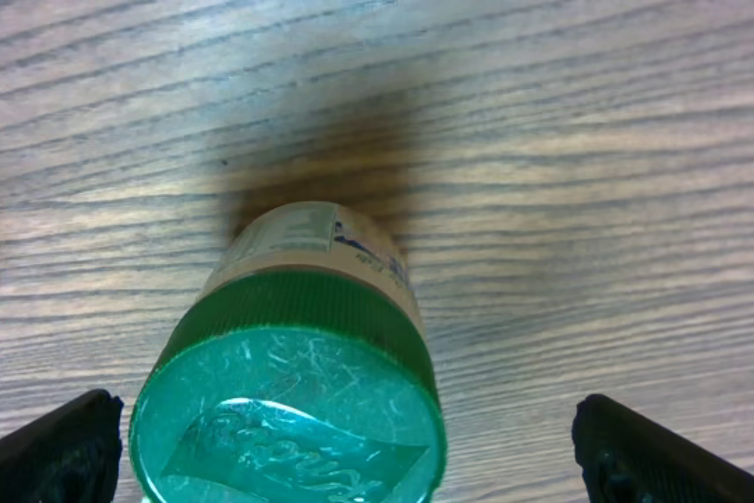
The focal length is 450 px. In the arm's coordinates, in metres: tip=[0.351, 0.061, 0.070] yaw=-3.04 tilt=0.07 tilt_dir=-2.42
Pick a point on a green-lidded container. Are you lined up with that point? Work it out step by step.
Green-lidded container: at (286, 411)
Spot straight below the gripper: (357, 415)
Gap right in the picture ≈ -0.014 m
Gap up in the picture ≈ 0.008 m
Picture right, in the arm's axes = (cos(yaw), sin(yaw)) = (cos(-3.04), sin(-3.04)) = (-0.995, -0.101)
Picture up, in the arm's axes = (-sin(yaw), cos(yaw)) = (0.101, -0.995)
Move = gap right × picture right + gap up × picture up = -0.014 × (-0.995, -0.101) + 0.008 × (0.101, -0.995) = (0.015, -0.007) m
Target = tip + move = (0.351, 0.061) + (0.015, -0.007) = (0.366, 0.054) m
Length of the move = √(0.015² + (-0.007)²) = 0.017 m
Lined up (within 0.02 m)? 0.017 < 0.02, so yes
